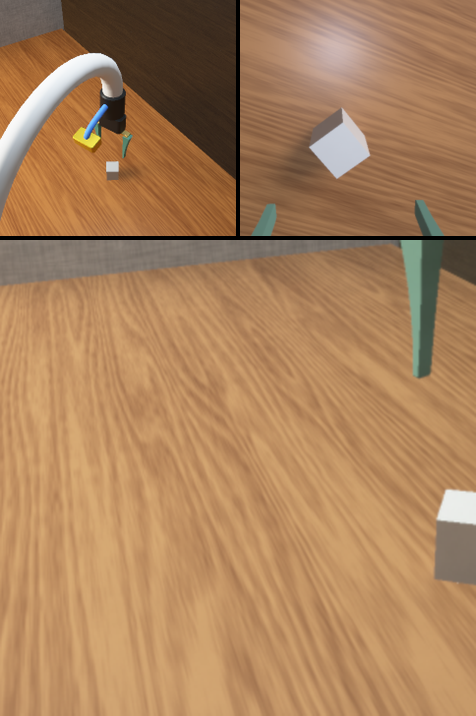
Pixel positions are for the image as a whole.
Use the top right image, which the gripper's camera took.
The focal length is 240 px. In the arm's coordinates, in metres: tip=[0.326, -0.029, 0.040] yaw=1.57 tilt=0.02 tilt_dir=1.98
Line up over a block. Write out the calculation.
Block: at (339, 143)
Where the gripper would land: (342, 150)
Offset right in the picture ≈ -0.002 m
Offset up in the picture ≈ 0.006 m
Picture right, in the arm's axes = (cos(yaw), sin(yaw)) = (cos(1.57), sin(1.57)) = (0.001, 1.000)
Picture up, in the arm's axes = (-sin(yaw), cos(yaw)) = (-1.000, 0.001)
Move = offset right × picture right + offset up × picture up = -0.002 × (0.001, 1.000) + 0.006 × (-1.000, 0.001) = (-0.006, -0.002) m
New position = tip + move = (0.326, -0.029) + (-0.006, -0.002) = (0.320, -0.031) m
Distance to move = √((-0.006)² + (-0.002)²) = 0.006 m
Lined up already (within 0.02 m)? 0.006 < 0.02, so yes
